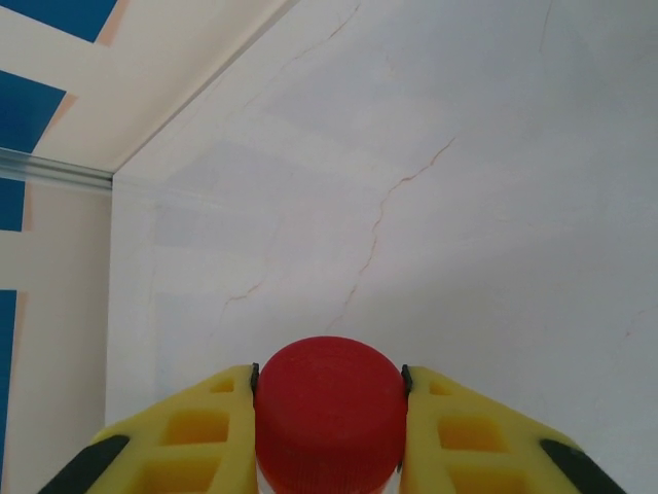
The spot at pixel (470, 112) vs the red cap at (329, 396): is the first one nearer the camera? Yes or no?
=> no
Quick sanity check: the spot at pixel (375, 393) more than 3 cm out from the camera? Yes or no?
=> yes
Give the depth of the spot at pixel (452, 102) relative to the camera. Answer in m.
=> about 0.28 m
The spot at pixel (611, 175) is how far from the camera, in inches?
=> about 8 in
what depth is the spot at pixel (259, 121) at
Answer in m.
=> about 0.44 m
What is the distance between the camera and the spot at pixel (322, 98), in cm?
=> about 37 cm
